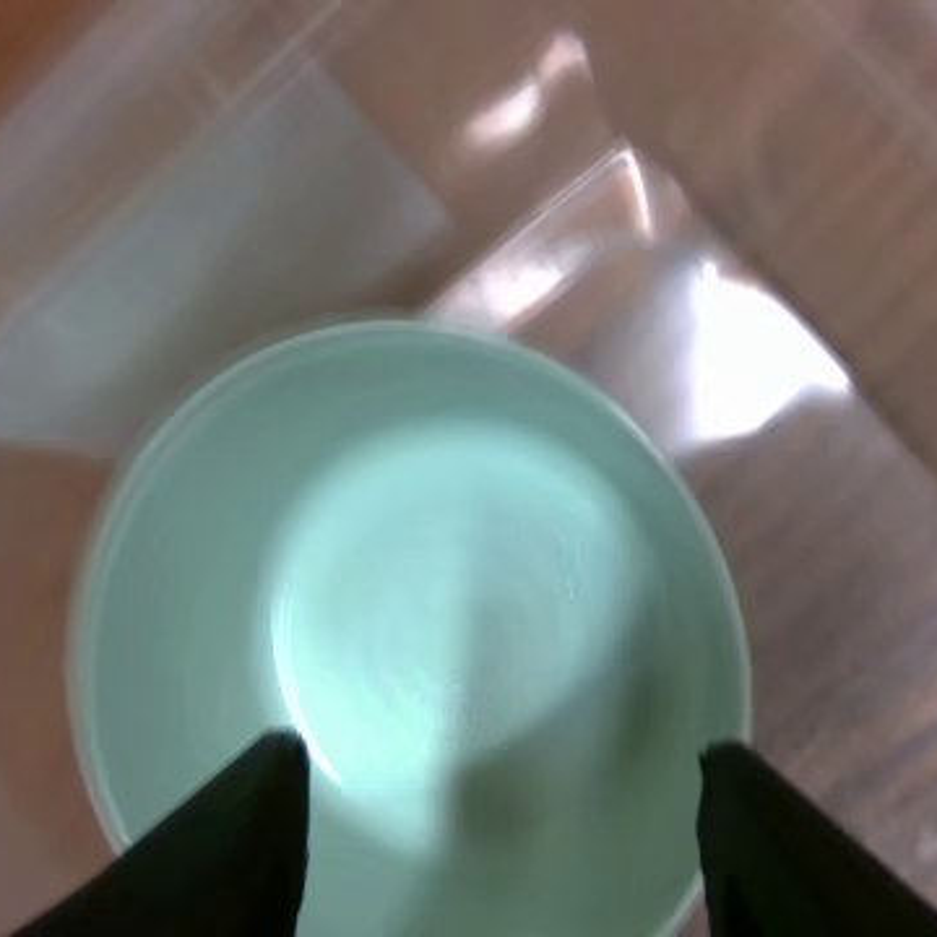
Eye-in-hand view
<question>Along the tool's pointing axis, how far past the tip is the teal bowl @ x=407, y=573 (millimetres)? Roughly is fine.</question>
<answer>81</answer>
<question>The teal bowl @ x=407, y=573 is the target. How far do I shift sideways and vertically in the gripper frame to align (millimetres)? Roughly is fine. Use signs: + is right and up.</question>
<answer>(-21, -27)</answer>
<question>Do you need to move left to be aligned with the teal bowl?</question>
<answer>yes</answer>
